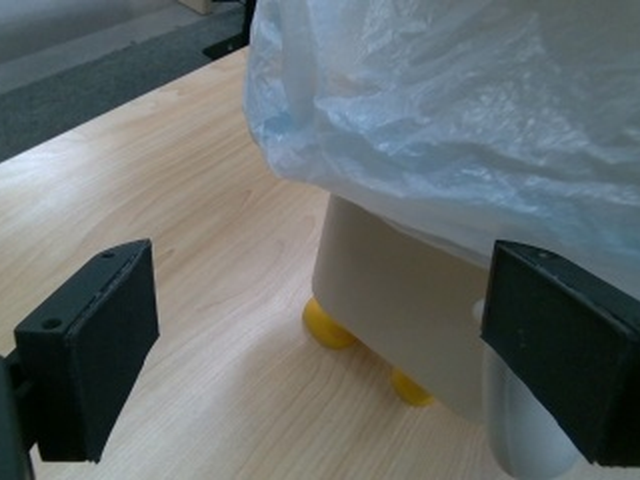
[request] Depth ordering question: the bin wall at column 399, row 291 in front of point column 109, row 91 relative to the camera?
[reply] Yes
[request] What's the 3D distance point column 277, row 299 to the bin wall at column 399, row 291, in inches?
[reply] Straight line: 6.2 inches.
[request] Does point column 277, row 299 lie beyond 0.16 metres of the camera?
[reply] Yes
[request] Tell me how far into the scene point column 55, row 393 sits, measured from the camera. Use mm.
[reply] 64 millimetres from the camera.
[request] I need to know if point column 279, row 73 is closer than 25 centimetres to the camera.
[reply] Yes
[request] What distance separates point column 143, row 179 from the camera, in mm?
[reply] I'd say 400 millimetres.
